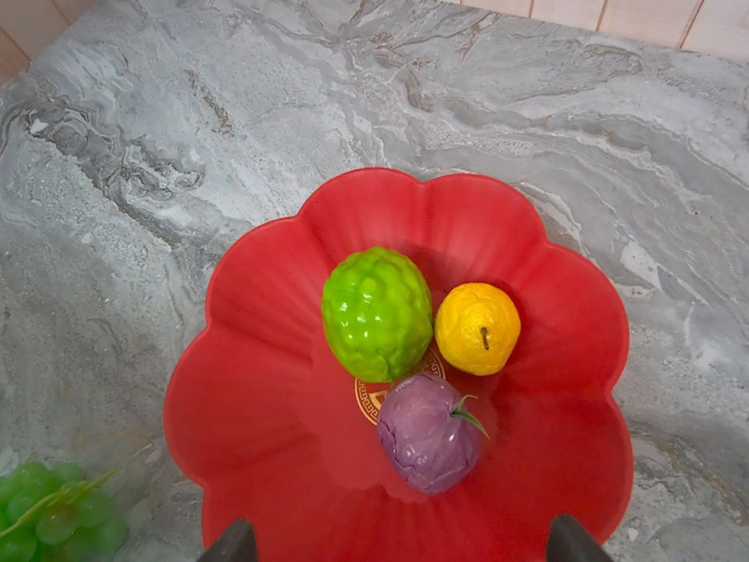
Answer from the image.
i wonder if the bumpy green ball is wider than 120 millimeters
no
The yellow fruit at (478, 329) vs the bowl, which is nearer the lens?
The yellow fruit.
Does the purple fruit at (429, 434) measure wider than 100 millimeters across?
no
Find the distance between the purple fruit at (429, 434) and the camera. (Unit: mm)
I'd estimate 199 millimeters.
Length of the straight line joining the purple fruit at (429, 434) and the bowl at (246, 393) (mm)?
Looks like 122 millimeters.
